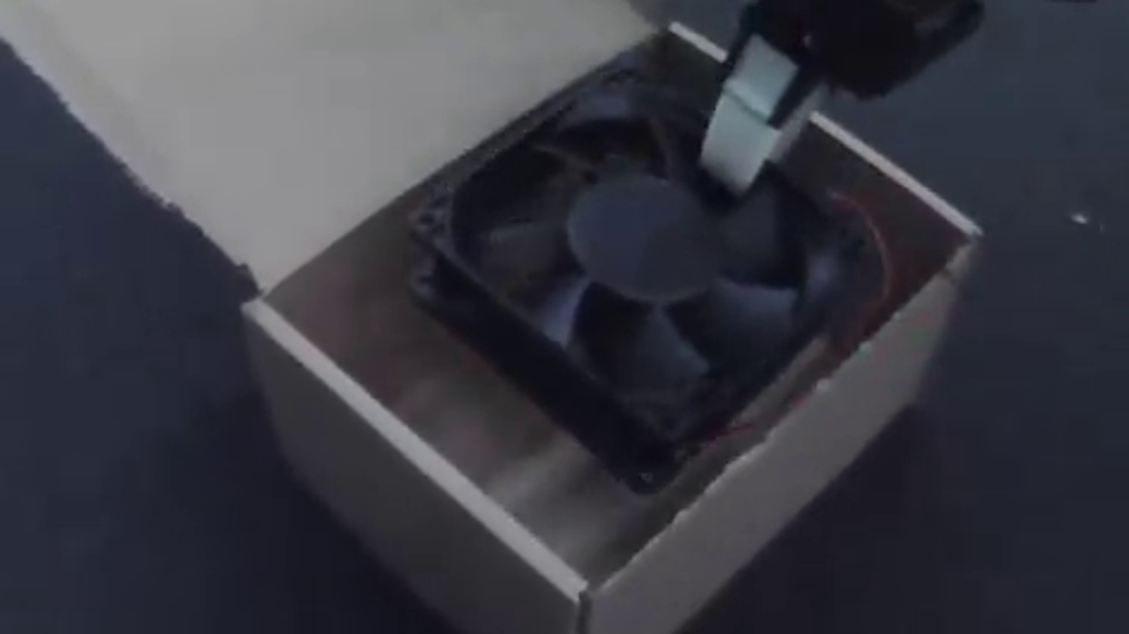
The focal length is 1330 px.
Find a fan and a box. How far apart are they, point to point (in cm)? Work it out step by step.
Fan: pixel (673, 291), depth ≈ 33.5 cm
Box: pixel (294, 73), depth ≈ 36.6 cm
Difference across the image ≈ 12.6 cm
Depth difference = 36.6 − 33.5 = 3.1 cm
Total distance = √(difference across the image² + depth difference²) = √(12.6² + 3.1²) = 13.0 cm
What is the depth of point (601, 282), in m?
0.337
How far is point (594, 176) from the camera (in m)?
0.361
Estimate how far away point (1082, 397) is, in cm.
43.5
